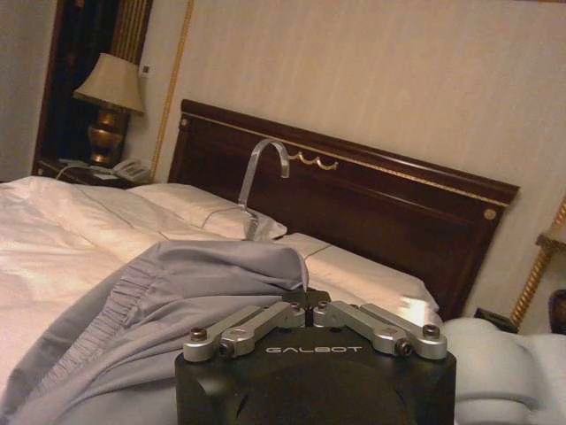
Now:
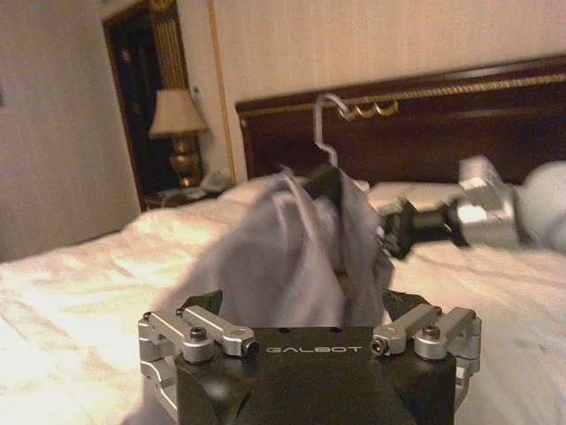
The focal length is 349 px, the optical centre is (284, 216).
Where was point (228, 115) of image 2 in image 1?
[171, 108]
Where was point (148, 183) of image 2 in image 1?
[52, 144]
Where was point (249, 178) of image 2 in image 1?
[170, 180]
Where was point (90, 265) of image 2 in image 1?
out of view
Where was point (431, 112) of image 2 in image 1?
[363, 182]
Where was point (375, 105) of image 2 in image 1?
[317, 158]
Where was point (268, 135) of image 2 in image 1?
[204, 145]
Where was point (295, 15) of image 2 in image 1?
[272, 43]
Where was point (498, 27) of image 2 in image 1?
[438, 132]
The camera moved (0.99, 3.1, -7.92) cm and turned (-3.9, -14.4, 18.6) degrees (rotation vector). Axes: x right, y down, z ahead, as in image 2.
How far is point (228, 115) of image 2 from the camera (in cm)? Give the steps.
In image 1: (171, 108)
Lens distortion: small
With the camera's turn undone = (171, 108) rotated by (3.9, 14.4, -18.6) degrees = (229, 116)
Shift in x = 229 - 228 = 1 px, too small to triangulate
Estimated depth ~ 263.4 cm
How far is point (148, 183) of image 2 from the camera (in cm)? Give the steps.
In image 1: (52, 144)
Lens distortion: small
With the camera's turn undone = (52, 144) rotated by (3.9, 14.4, -18.6) degrees = (147, 186)
Shift in y = 186 - 183 = 3 px, too small to triangulate
Estimated depth ~ 376.2 cm
